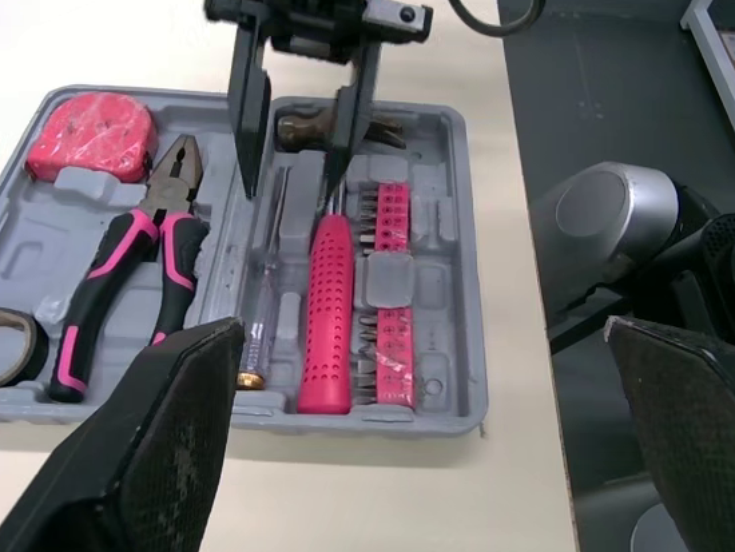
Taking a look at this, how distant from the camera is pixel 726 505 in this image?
0.067 meters

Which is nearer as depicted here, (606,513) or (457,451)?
(457,451)

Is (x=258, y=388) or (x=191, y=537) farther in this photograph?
(x=258, y=388)

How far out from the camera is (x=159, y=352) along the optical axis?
0.256 feet

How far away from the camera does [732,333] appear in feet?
0.896

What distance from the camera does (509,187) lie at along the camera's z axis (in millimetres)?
313

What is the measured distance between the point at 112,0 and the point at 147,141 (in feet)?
0.600

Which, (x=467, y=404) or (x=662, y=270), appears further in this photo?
(x=662, y=270)

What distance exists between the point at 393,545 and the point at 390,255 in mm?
128

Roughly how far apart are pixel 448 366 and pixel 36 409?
0.173 metres

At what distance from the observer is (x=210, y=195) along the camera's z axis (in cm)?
27.7

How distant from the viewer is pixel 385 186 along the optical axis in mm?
283

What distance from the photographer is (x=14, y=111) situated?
13.21 inches

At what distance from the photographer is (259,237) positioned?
0.264 metres

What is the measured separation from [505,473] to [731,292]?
0.553 feet

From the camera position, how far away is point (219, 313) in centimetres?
23.6

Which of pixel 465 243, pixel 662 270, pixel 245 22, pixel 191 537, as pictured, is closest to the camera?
pixel 191 537

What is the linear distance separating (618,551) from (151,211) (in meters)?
0.314

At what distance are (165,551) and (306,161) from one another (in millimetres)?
248

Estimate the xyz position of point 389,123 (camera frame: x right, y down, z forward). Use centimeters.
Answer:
(1.3, -9.1, 31.4)

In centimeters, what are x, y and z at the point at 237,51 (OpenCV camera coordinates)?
(-5.4, -9.3, 21.8)

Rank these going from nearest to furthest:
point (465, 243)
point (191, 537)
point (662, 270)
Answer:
point (191, 537) → point (465, 243) → point (662, 270)

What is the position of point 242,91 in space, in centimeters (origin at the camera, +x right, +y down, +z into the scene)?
(-5.1, -7.5, 21.6)
